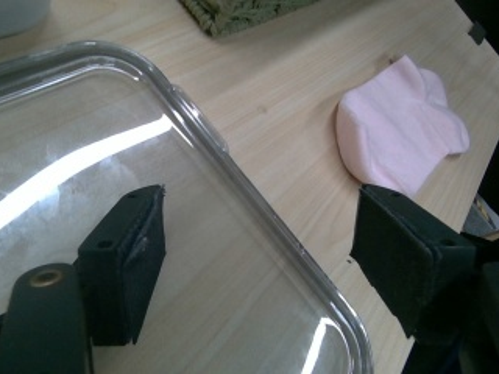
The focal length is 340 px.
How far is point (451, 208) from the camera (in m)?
0.25
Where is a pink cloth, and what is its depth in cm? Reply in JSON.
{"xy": [401, 130], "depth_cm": 24.6}
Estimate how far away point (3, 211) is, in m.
0.12
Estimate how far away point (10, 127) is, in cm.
12.6
